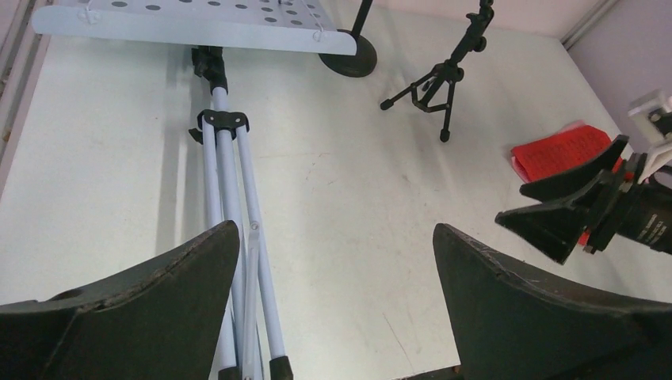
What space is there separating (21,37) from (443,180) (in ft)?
2.15

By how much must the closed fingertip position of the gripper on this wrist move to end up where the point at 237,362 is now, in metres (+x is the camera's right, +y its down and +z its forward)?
(-0.086, 0.132, 0.146)

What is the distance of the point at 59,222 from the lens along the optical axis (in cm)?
36.8

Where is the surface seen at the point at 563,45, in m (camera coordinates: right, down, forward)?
(0.621, -0.403, 0.930)

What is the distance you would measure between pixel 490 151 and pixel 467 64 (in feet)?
0.76

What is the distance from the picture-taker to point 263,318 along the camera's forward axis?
34.1 cm

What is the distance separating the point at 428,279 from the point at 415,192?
0.14 meters

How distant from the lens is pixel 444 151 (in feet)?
1.92

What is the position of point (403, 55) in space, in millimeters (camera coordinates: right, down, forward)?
(133, -273, 684)

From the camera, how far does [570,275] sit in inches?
21.02

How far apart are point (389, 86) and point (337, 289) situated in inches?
15.26

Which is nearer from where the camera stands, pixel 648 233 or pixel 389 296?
pixel 648 233

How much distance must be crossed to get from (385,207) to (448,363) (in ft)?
0.71

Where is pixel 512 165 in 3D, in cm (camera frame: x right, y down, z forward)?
(31.8, -4.8, 61.8)

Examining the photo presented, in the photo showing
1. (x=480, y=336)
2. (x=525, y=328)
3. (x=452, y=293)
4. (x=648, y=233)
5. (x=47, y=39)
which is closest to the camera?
(x=525, y=328)

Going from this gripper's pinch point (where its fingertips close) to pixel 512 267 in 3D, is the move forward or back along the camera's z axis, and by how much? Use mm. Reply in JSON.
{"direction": "back", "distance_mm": 56}

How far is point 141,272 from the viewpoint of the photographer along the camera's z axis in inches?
3.60

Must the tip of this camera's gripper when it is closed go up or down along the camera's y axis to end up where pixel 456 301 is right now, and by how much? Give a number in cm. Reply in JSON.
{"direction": "down", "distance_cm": 2.2}

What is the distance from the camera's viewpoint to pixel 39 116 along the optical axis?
418 millimetres

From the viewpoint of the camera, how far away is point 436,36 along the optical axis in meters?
0.75

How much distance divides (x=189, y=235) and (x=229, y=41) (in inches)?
10.38

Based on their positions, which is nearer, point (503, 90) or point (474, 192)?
point (474, 192)

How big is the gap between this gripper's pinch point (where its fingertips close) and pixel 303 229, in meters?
0.30

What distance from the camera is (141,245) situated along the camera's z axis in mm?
381

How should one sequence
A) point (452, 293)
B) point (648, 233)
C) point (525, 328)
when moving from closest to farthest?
1. point (525, 328)
2. point (452, 293)
3. point (648, 233)

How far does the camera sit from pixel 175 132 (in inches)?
18.09

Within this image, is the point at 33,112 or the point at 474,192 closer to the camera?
the point at 33,112
